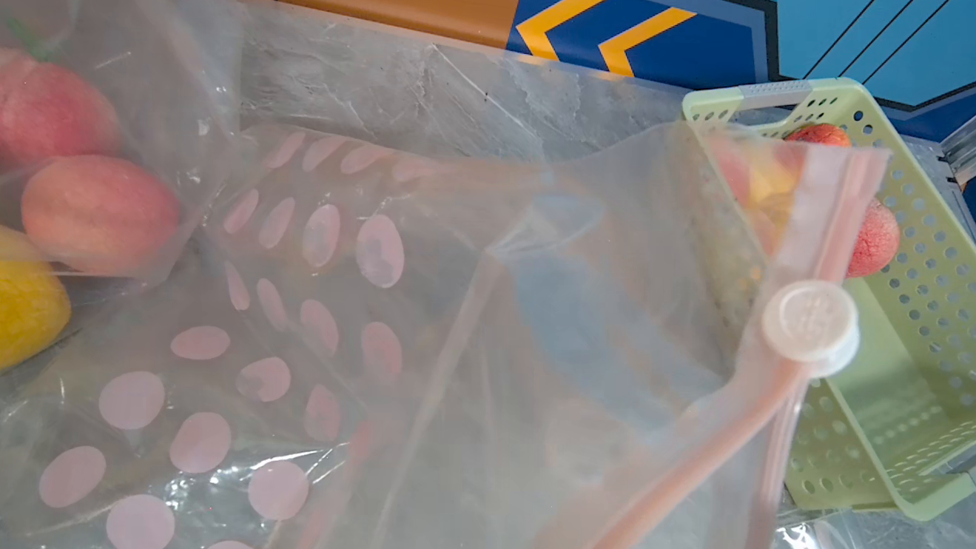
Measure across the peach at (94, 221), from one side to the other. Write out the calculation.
Physical size ≈ 5.8 cm
Edge pixels: (73, 266), (124, 160)
Size in pixels = √((124 - 73)² + (266 - 160)²) = 118 px
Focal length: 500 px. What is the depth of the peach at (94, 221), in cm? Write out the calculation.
Depth = focal length × physical size / size in pixels = 500 × 5.8 / 118 = 24.6 cm
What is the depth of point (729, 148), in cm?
39.4
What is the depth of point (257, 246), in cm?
31.8
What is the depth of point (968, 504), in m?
0.404
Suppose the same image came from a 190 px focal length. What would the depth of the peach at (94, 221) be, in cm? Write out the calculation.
Depth = focal length × physical size / size in pixels = 190 × 5.8 / 118 = 9.3 cm
